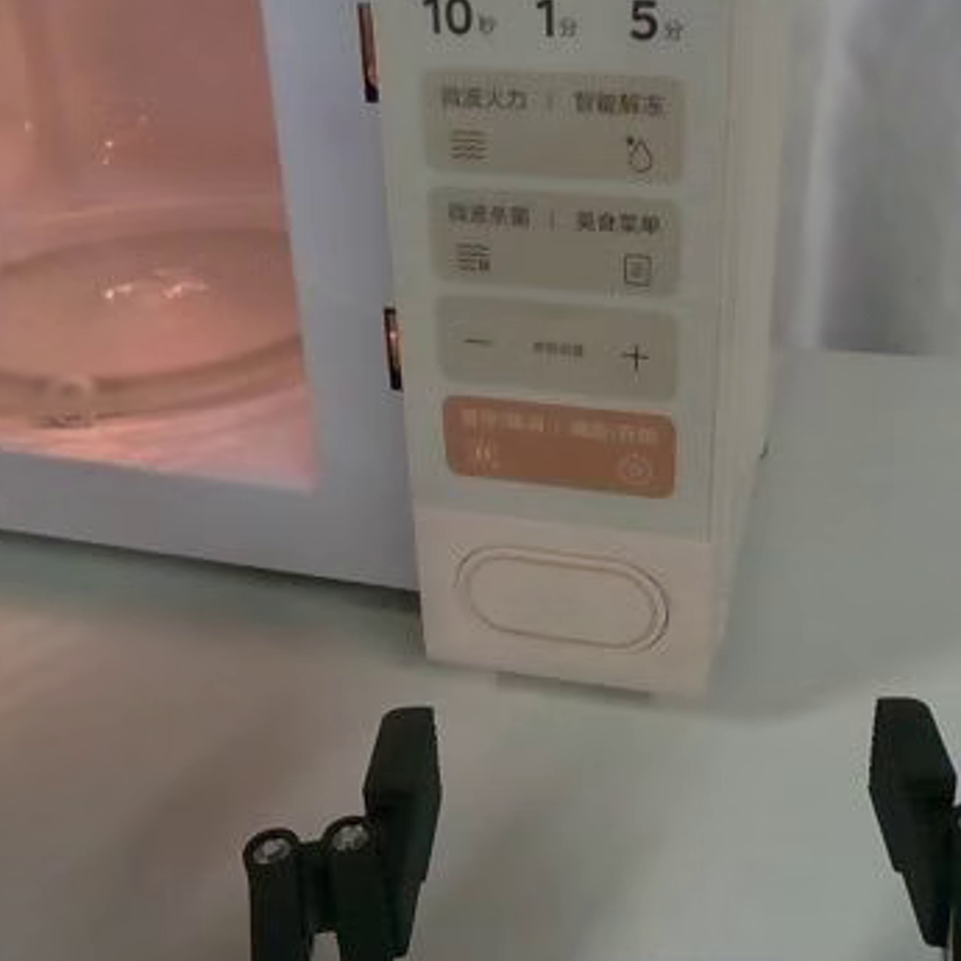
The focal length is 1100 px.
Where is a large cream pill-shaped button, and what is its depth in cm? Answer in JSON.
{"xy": [538, 594], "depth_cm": 29.1}
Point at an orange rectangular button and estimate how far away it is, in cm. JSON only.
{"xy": [502, 441], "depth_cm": 27.3}
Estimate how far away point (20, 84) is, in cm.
56.0
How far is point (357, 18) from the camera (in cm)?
23.7
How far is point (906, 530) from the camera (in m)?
0.395
